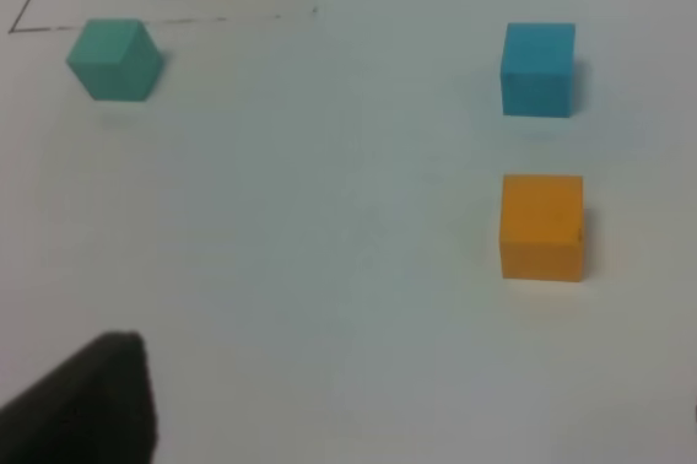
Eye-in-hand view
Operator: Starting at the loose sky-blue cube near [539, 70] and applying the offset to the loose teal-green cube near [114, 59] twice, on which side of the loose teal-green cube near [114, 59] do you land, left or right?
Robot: left
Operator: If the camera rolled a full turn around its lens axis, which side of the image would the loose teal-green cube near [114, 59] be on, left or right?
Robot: left
